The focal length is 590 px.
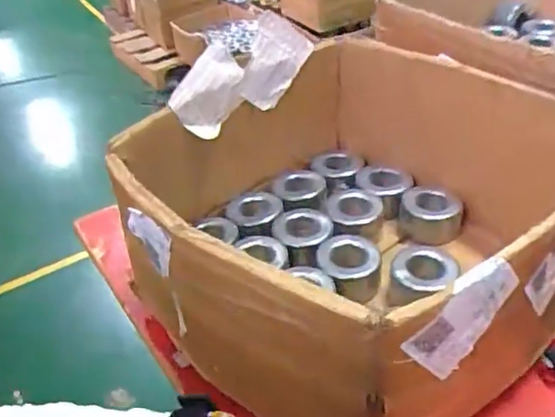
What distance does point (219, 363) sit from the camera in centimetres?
44.3

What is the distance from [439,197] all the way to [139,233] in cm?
33.7

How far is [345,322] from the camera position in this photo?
1.130ft

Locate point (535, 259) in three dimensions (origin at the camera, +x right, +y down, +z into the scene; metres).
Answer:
(0.163, 0.032, 0.383)

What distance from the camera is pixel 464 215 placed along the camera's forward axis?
61.6 cm

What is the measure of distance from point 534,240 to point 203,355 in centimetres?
24.9

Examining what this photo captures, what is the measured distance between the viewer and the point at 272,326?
1.249ft

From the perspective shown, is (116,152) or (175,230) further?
(116,152)

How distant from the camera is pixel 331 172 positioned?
701 millimetres

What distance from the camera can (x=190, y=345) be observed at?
0.469 metres

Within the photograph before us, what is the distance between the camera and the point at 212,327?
0.430 m

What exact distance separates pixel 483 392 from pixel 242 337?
18.0 cm

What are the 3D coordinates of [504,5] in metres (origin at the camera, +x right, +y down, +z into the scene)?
(0.348, -0.312, 0.924)

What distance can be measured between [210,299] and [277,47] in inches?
12.30

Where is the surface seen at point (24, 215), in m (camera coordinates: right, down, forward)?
(-1.164, 0.032, 2.680)

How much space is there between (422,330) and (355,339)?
3.8cm

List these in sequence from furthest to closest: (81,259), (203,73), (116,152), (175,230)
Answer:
(81,259) > (203,73) > (116,152) > (175,230)

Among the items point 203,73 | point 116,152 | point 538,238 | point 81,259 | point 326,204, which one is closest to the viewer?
point 538,238

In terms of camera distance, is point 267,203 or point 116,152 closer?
point 116,152

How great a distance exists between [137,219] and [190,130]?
15.3 centimetres

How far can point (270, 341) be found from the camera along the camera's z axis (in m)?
0.388

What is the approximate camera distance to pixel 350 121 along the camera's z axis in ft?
2.422
